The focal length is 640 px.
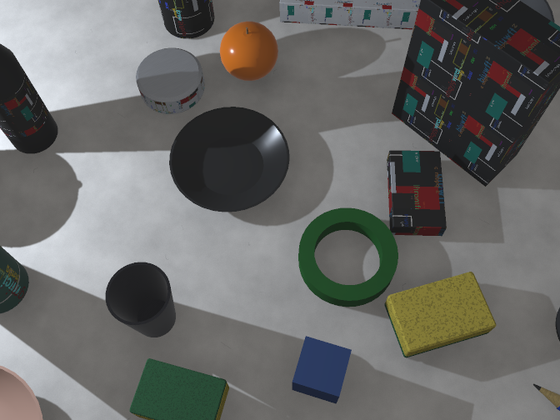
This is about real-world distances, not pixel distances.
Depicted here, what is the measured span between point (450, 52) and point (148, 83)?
371 millimetres

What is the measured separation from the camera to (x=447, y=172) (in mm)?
784

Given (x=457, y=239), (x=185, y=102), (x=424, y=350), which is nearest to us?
(x=424, y=350)

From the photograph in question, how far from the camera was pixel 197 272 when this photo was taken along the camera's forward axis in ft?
2.412

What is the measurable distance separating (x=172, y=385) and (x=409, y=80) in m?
0.429

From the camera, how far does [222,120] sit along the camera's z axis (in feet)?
2.632

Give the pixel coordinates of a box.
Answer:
(416, 193)

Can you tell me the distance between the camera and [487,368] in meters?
0.685

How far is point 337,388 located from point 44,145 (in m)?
0.468

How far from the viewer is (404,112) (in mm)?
796

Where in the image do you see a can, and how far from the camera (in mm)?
[170, 81], 806 mm

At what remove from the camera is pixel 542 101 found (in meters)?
0.632

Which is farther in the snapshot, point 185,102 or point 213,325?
point 185,102

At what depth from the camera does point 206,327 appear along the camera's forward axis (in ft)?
2.323

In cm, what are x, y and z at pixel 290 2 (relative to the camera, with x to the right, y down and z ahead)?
(1.4, -27.6, 85.2)

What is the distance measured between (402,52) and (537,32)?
0.268m

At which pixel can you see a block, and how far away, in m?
[321, 369], 0.639 m

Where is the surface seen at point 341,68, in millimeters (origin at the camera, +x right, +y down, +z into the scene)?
(82, -188, 852)

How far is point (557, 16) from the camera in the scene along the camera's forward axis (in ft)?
2.897
